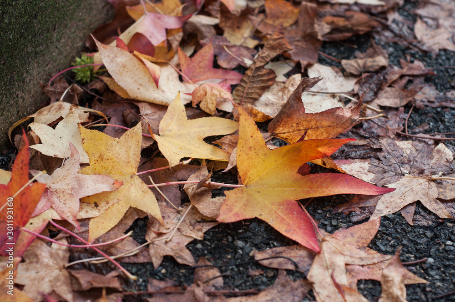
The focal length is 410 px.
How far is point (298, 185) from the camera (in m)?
0.29
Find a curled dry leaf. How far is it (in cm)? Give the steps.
Location: (55, 114)
Edge pixels: (9, 128), (102, 113)
Apparent size = sqrt((102 - 9)^2 + (128 - 113)^2) = 94 px
True size: about 8.0 cm
Distance from the camera = focal length * true size / apparent size = 410 * 8.0 / 94 = 34.9 cm
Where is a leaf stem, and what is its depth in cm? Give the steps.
Location: (76, 245)
Edge pixels: (21, 229), (132, 234)
Apparent size = sqrt((132 - 21)^2 + (234 - 229)^2) = 111 px
True size: about 7.5 cm
Distance from the camera = focal length * true size / apparent size = 410 * 7.5 / 111 = 27.7 cm
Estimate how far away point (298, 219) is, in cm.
28.2
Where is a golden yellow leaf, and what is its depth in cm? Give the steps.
Location: (120, 171)
Edge pixels: (112, 137), (121, 218)
Apparent size = sqrt((121 - 112)^2 + (218 - 137)^2) = 81 px
True size: about 5.9 cm
Distance from the camera = focal length * true size / apparent size = 410 * 5.9 / 81 = 29.9 cm
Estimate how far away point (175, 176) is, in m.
0.33
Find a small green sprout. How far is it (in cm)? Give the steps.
Location: (85, 70)
Edge pixels: (83, 53), (85, 83)
Apparent size = sqrt((85 - 83)^2 + (83 - 53)^2) = 30 px
True size: about 2.8 cm
Distance from the camera = focal length * true size / apparent size = 410 * 2.8 / 30 = 38.3 cm
